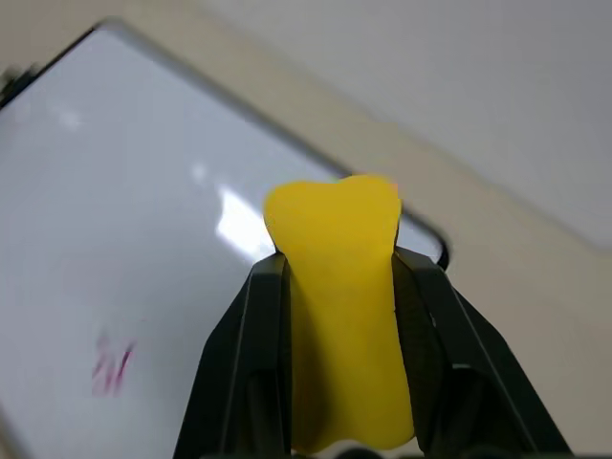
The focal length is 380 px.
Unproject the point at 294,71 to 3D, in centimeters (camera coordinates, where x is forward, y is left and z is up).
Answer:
(24.9, 0.5, 10.5)

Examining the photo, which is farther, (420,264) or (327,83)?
(327,83)

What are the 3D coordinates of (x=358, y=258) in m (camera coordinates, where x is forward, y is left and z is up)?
(0.093, -0.014, -0.007)

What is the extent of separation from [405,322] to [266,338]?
0.108ft

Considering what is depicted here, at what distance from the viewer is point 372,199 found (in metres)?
0.100

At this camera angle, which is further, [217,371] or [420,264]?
[420,264]

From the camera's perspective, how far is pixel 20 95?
0.246m

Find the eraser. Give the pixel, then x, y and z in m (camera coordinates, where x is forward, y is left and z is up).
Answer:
[339,306], at (0.089, -0.009, -0.018)

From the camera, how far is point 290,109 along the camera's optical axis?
233mm

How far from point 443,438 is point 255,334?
39mm

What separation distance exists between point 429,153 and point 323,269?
0.515 feet

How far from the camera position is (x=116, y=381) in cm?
18.0

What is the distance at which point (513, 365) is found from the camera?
6.2cm

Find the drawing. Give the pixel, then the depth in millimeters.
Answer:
(113, 363), 182 millimeters

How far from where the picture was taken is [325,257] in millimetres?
93

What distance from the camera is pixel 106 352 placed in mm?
185

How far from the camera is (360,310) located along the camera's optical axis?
0.290 ft

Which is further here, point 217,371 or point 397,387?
point 397,387

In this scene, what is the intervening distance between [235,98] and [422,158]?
11.8 cm
